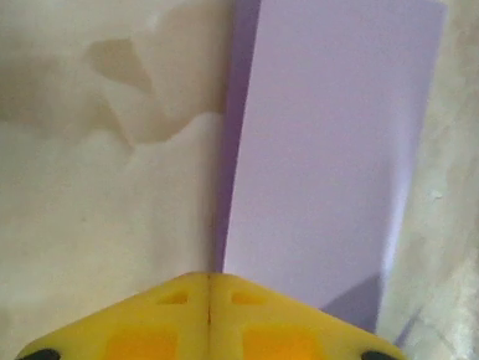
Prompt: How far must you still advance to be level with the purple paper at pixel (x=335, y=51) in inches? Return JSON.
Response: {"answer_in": 1.9}

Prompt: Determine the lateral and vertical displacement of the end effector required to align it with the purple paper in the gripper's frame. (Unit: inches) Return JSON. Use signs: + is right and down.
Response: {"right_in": 1.2, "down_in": -1.3}

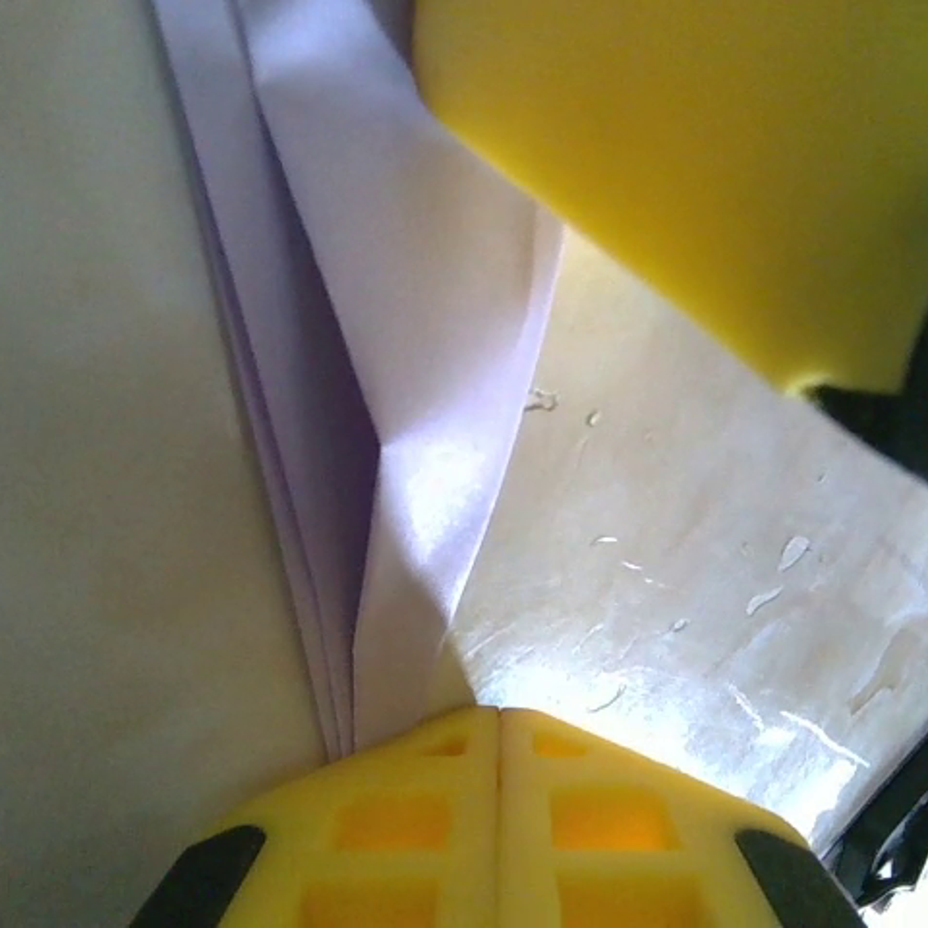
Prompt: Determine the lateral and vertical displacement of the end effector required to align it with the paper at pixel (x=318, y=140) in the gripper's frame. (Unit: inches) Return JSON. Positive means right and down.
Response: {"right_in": -0.5, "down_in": -2.7}

